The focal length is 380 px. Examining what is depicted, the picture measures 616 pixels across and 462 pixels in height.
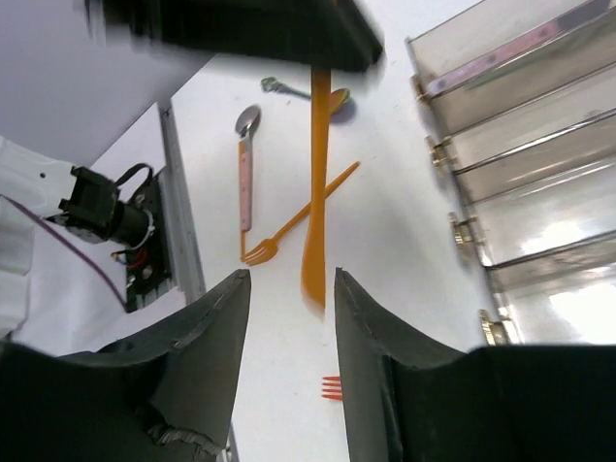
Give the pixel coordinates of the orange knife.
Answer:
(317,173)

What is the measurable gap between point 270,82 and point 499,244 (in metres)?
0.41

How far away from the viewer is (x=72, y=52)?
0.66m

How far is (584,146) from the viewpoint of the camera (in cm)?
28.8

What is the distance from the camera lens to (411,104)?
0.41 metres

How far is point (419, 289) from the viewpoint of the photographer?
13.29 inches

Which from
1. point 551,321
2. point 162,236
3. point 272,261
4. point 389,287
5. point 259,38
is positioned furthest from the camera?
point 162,236

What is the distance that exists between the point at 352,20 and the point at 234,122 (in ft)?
1.58

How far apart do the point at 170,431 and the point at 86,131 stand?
857 mm

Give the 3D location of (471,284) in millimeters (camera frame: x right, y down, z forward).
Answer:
(137, 45, 315)

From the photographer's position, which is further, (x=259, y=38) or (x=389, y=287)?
(x=389, y=287)

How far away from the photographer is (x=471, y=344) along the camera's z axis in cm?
29.8

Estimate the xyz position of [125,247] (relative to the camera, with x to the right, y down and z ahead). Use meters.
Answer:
(-0.298, 0.028, 0.617)

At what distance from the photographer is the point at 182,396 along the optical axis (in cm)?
7.0

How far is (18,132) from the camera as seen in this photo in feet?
2.39

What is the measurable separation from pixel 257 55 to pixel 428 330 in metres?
0.26

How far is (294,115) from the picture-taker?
517 mm

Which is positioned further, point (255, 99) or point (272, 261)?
point (255, 99)
